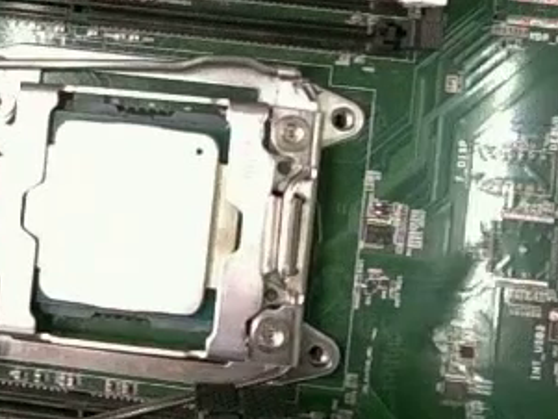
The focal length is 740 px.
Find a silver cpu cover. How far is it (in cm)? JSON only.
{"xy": [115, 210], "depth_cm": 16.8}
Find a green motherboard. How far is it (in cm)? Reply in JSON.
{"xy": [507, 201], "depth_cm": 17.2}
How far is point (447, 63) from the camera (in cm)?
17.5
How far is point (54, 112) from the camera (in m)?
0.172
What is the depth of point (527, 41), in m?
0.174
